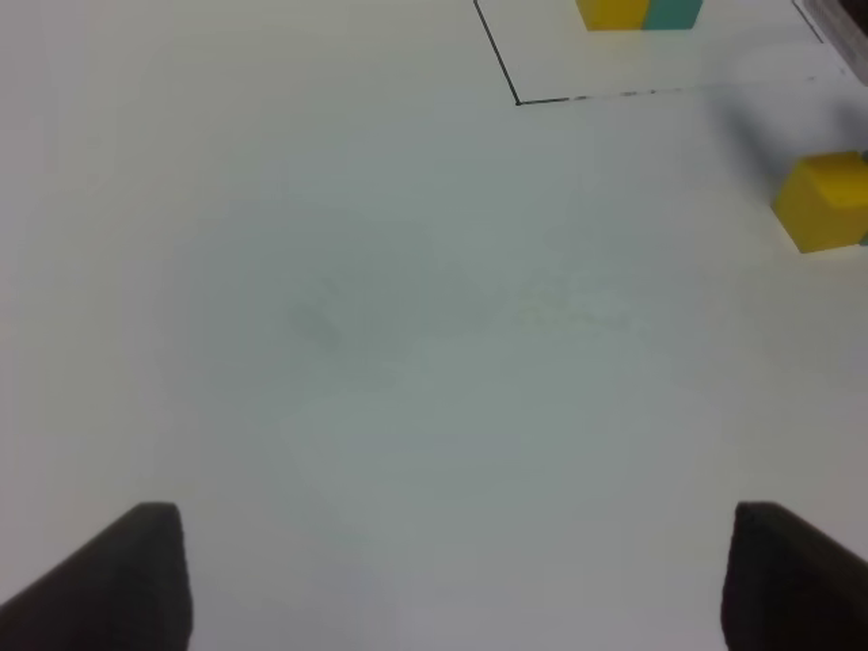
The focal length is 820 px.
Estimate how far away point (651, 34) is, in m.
0.564
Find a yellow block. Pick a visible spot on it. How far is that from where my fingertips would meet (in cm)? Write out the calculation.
Where the fingertips would meet: at (463, 532), depth: about 12.4 cm
Yellow block: at (821, 204), depth: about 44.0 cm
Forward = object depth - fingertip depth = 44.0 - 12.4 = 31.6 cm
Right of the fingertips: about 19.8 cm
Down from the fingertips: about -9.8 cm
Straight-line distance = sqrt(forward^2 + right^2 + down^2) = sqrt(31.6^2 + 19.8^2 + (-9.8)^2) = 38.6 cm
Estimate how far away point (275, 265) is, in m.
0.423
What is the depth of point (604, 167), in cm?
48.7
